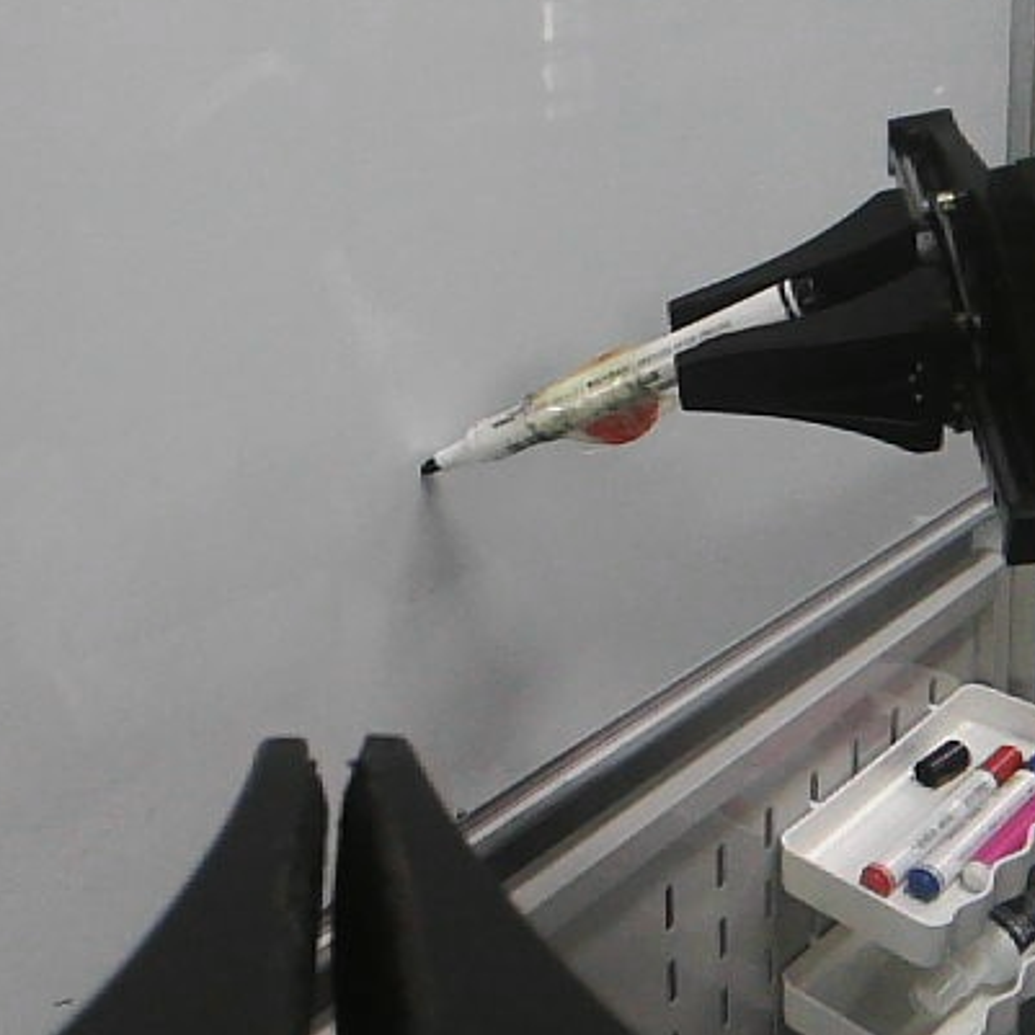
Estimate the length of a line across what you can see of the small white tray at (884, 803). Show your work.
True size ≈ 9.5 cm
Opposite edges: (888, 751), (1021, 884)
Size in pixels = √((1021 − 888)² + (884 − 751)²) = 188 px
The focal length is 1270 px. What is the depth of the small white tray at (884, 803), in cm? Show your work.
Distance from the camera = focal length × true size / size in pixels = 1270 × 9.5 / 188 = 64.2 cm
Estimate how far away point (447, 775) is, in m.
0.464
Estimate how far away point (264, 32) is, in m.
0.354
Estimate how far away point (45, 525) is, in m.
0.340
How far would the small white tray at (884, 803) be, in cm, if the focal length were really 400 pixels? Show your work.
Distance from the camera = focal length × true size / size in pixels = 400 × 9.5 / 188 = 20.2 cm
